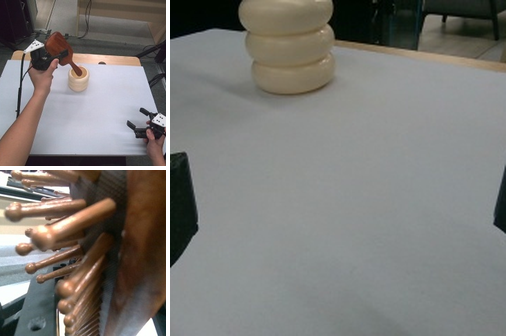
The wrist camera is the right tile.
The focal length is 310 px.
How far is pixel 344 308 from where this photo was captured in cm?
14.3

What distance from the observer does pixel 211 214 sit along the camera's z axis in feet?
0.648

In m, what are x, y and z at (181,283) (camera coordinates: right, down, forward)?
(-0.083, 0.061, 0.156)

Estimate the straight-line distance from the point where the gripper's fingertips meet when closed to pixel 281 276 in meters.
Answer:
0.076

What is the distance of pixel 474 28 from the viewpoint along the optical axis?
343.7 cm

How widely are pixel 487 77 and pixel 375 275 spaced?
0.307m

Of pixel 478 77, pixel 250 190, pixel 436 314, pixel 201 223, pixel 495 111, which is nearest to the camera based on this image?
pixel 436 314

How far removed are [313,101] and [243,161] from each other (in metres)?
0.123

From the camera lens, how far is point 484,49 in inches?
109.71

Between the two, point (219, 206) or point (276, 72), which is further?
point (276, 72)

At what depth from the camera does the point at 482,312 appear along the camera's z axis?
139 mm

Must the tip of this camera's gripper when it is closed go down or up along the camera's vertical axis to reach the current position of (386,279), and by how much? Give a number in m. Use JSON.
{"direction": "down", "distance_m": 0.050}

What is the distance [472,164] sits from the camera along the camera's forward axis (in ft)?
0.753

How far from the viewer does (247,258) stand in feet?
0.552

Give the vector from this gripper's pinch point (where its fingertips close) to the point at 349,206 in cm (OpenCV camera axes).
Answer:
(0.4, 1.9, 8.6)

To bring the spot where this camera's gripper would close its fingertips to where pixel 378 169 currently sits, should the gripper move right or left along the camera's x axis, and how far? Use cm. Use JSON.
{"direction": "right", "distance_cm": 2.6}

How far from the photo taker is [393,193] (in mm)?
207

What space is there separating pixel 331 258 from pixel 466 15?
139.28 inches

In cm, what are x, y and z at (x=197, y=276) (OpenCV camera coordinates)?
(-7.6, 5.9, 16.0)

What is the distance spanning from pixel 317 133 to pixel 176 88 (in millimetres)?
234

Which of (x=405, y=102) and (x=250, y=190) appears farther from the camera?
(x=405, y=102)

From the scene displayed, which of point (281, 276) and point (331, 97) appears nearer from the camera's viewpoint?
point (281, 276)

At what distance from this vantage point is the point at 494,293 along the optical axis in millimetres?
147

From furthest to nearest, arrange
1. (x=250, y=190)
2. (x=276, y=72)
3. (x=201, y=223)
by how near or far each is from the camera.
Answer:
(x=276, y=72) → (x=250, y=190) → (x=201, y=223)

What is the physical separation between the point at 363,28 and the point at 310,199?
1.555 metres

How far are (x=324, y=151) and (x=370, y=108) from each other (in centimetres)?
9.1

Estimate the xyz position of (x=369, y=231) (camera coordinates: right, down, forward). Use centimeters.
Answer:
(1.8, 3.8, 18.1)
